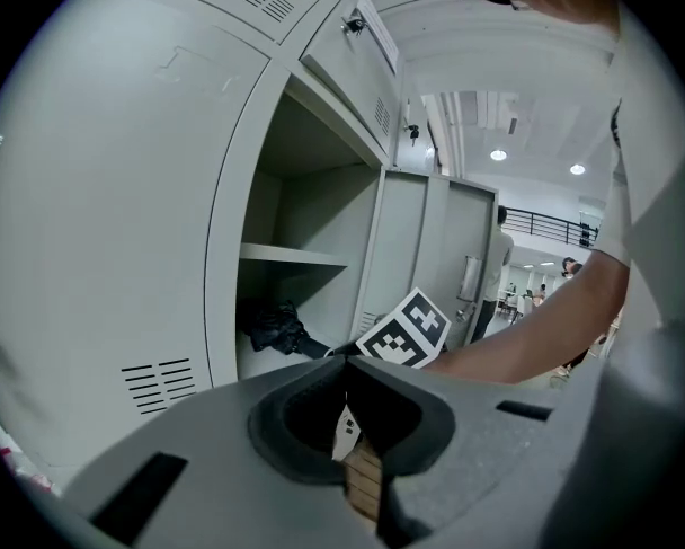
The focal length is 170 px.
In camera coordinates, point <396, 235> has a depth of 334 millimetres.
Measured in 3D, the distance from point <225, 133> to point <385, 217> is 301 millimetres.
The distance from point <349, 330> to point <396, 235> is 235 millimetres.
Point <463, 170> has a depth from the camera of 4321 millimetres.
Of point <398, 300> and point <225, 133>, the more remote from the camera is point <398, 300>.
